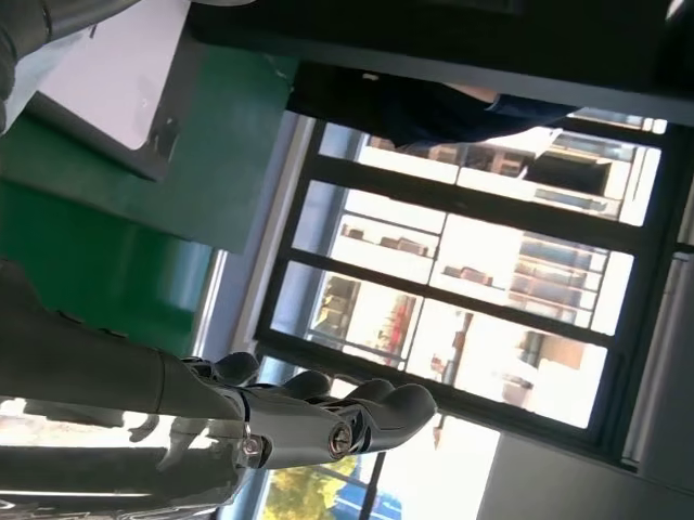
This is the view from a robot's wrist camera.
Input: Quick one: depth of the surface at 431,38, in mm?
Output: 367 millimeters
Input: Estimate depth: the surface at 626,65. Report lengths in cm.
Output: 34.3 centimeters
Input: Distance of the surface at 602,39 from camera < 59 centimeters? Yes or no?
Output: yes
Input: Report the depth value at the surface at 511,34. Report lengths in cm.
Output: 35.5 centimeters
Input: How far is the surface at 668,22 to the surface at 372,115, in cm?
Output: 60.8 centimeters
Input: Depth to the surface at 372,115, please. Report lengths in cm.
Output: 90.9 centimeters
